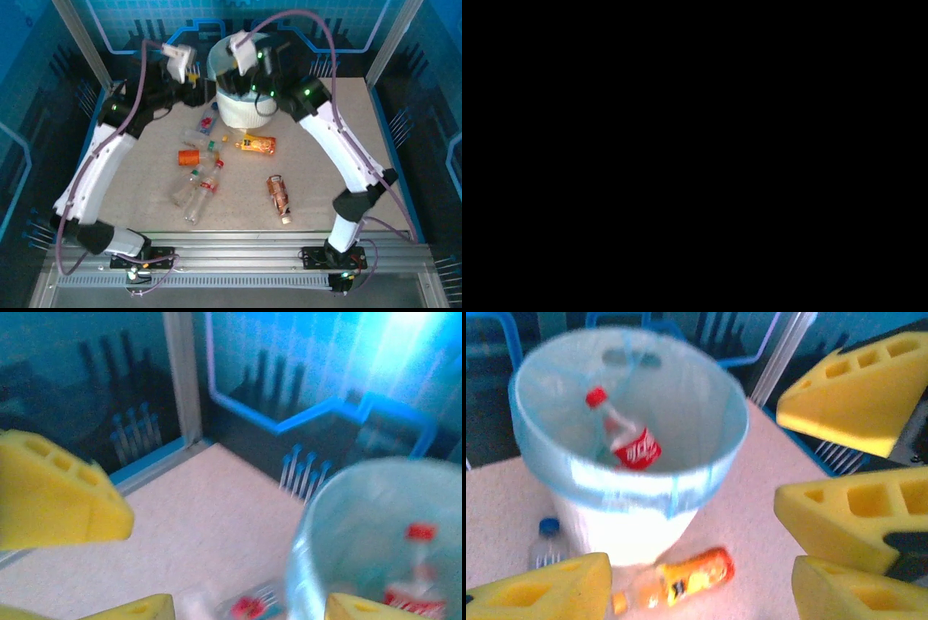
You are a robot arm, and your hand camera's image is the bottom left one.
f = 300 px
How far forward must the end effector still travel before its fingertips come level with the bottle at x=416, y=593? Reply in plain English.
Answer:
Along where the gripper points, the separation between its tips and the bottle at x=416, y=593 is 18.1cm.
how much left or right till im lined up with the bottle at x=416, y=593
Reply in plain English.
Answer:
Taken left-right from the claw, the bottle at x=416, y=593 is located 19.0cm right.
